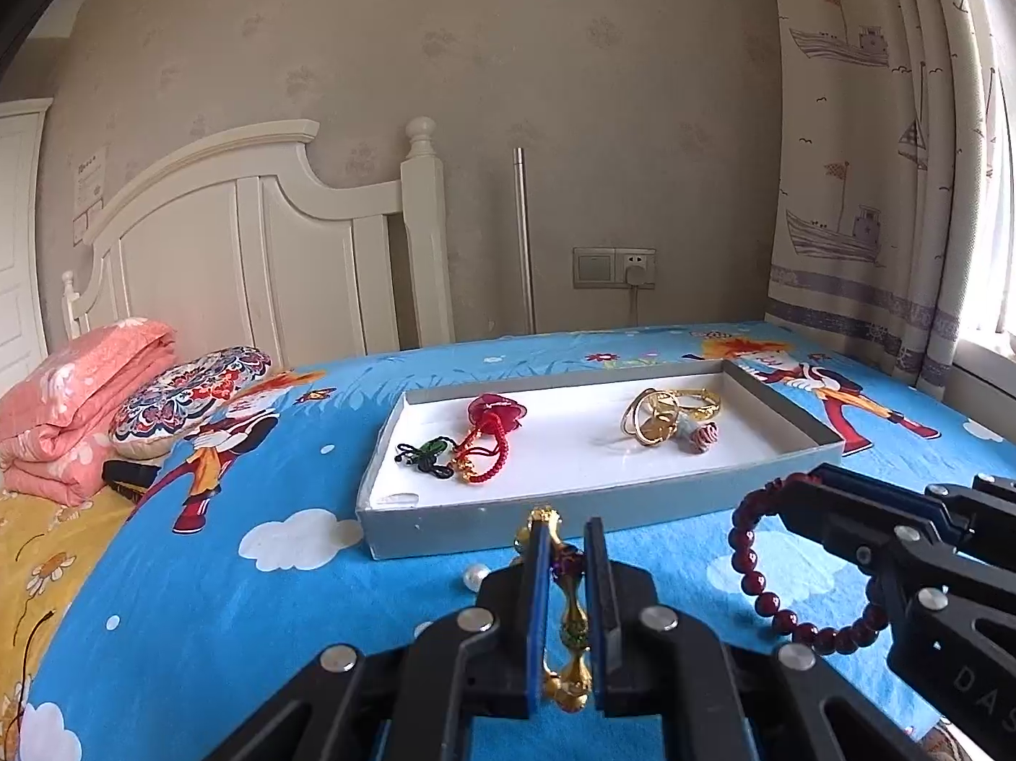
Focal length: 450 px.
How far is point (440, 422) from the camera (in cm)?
35.0
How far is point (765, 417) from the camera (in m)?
0.34
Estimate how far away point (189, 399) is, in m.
0.53
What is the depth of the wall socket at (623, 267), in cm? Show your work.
True size ≈ 17.7 cm
Edges: (573, 267), (655, 267)
Apparent size = 655 - 573 = 82 px
Distance from the camera = focal length * true size / apparent size = 450 * 17.7 / 82 = 97.1 cm
